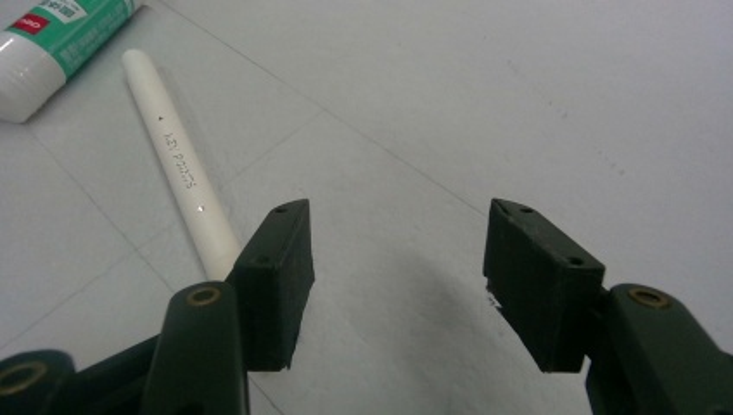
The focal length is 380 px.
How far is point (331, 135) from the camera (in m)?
0.159
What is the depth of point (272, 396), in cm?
10.6
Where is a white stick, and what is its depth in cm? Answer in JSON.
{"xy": [177, 173], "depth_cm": 13.2}
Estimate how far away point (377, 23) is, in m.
0.204
